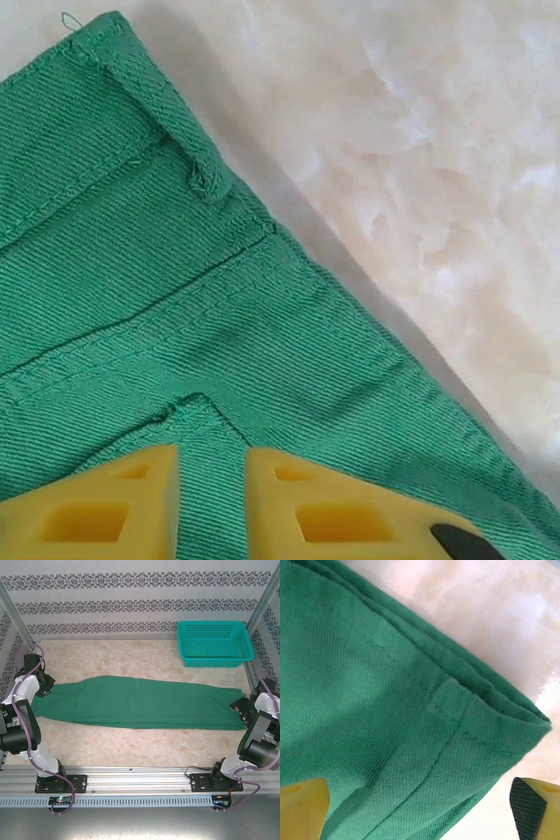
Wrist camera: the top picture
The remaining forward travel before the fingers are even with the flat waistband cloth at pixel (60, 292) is 6.6 cm.
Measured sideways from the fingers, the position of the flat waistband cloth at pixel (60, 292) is 4.5 cm to the left.
